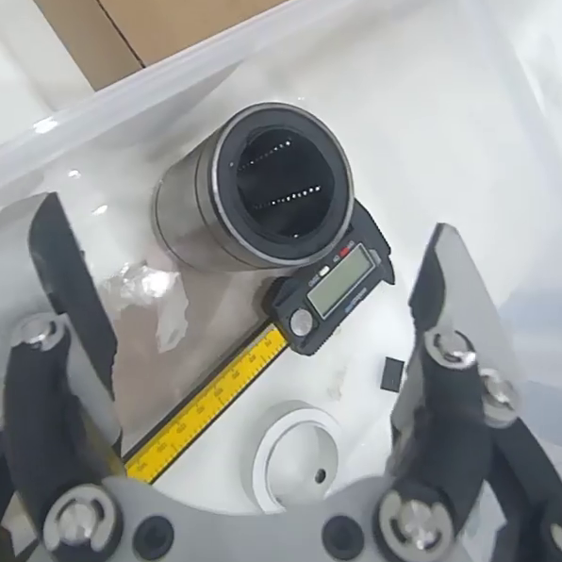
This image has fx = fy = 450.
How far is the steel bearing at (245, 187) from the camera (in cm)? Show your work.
Actual size ≈ 5.0 cm
Edge pixels: (206, 140), (309, 265)
Size in the image = √((309 - 206)² + (265 - 140)²) = 162 px
Distance = focal length · actual size / size in the image = 450 · 5.0 / 162 = 13.9 cm
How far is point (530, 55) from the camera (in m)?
0.332
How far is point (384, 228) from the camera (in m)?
0.250
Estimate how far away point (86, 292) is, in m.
0.102
